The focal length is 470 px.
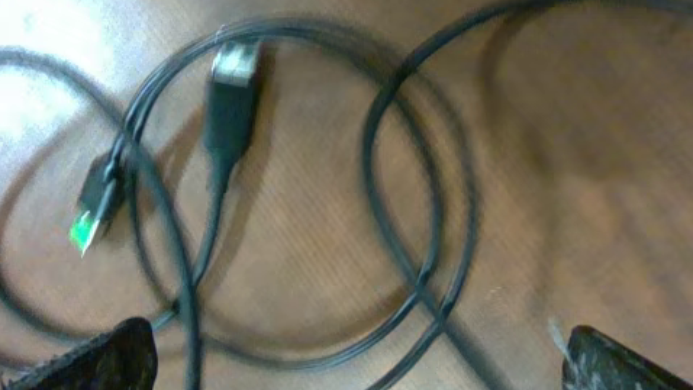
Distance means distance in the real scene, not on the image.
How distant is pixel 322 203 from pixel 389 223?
0.074ft

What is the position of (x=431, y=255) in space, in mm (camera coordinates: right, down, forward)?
(27, 19, 147)

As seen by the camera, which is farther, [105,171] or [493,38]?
[105,171]

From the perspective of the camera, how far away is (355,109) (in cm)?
14.8

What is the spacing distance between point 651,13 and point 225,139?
0.132 m

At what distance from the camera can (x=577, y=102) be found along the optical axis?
133 millimetres

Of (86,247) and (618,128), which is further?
(86,247)

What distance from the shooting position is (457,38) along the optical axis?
5.49 inches

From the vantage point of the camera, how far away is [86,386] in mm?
75

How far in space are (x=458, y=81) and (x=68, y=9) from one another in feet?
0.464

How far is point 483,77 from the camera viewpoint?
0.455 ft

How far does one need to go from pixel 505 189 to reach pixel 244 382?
0.108 meters

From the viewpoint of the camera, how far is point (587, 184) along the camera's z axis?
134 millimetres

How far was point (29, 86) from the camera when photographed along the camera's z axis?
17.6cm

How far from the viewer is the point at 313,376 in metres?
0.159

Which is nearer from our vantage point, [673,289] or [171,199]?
[673,289]

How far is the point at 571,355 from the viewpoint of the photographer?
0.303ft

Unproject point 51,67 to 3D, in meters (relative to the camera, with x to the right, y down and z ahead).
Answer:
(-0.108, -0.047, 0.173)

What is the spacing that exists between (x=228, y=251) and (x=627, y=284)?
0.125 m

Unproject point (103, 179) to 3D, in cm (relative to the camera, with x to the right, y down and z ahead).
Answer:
(-8.2, -0.6, 16.2)
